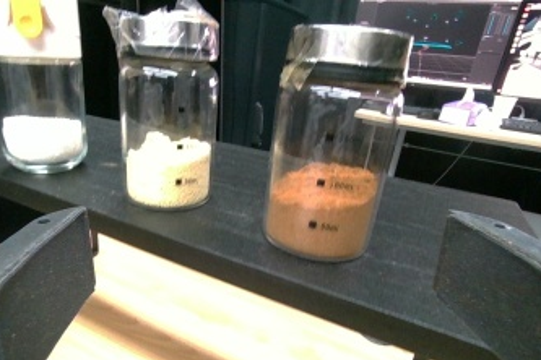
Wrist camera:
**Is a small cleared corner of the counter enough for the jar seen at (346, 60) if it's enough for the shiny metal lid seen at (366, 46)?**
no

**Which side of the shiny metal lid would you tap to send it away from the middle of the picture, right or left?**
left

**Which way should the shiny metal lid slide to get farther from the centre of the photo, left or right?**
right

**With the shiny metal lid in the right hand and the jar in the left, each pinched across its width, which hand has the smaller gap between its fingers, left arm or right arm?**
right arm

